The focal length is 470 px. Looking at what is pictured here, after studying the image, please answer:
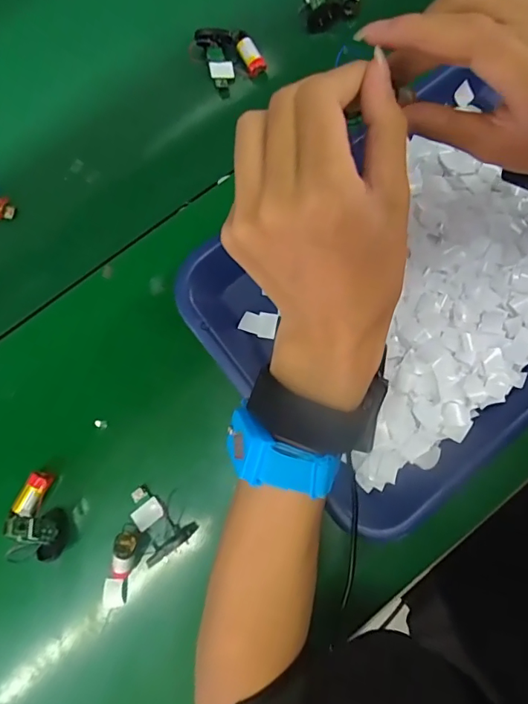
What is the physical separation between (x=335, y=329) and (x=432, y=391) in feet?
0.552

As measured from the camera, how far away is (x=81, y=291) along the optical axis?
403 millimetres

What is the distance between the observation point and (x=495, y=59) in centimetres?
16.7

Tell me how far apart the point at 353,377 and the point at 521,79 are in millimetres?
150

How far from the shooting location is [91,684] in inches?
15.66

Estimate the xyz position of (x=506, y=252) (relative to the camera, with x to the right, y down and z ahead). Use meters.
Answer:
(0.195, -0.080, 0.347)

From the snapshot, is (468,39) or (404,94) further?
(404,94)

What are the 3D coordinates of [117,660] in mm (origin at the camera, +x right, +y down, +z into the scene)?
(-106, 226, 404)

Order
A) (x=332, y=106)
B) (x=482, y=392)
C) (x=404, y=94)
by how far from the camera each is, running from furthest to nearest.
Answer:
1. (x=482, y=392)
2. (x=404, y=94)
3. (x=332, y=106)

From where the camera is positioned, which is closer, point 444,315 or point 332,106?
point 332,106

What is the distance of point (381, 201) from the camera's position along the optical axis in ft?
0.634

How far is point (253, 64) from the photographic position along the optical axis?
38.7cm

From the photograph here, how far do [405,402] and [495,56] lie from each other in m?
0.242

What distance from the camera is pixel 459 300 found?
35.5 cm

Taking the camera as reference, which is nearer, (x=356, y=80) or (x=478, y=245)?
(x=356, y=80)

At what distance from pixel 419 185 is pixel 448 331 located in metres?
0.127

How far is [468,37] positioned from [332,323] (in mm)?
132

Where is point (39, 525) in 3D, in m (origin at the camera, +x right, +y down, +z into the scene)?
(-0.152, 0.116, 0.363)

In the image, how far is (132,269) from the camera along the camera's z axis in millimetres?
395

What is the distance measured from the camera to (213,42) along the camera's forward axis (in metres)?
0.386

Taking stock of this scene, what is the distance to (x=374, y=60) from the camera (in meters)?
0.174

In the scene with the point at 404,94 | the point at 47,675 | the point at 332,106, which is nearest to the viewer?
the point at 332,106

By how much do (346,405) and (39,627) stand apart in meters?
0.317
